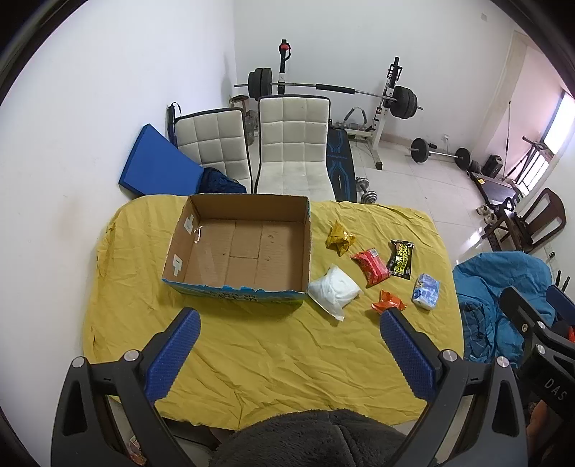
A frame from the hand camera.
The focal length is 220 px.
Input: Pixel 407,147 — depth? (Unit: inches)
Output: Roughly 86.6in
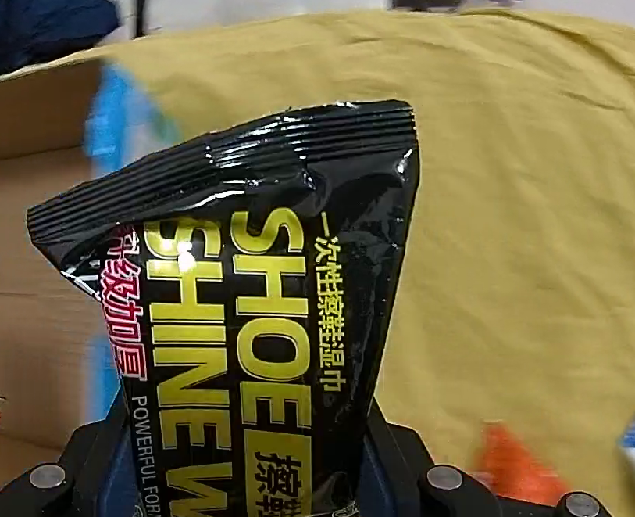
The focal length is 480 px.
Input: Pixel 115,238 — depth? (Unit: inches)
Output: Roughly 3.5in
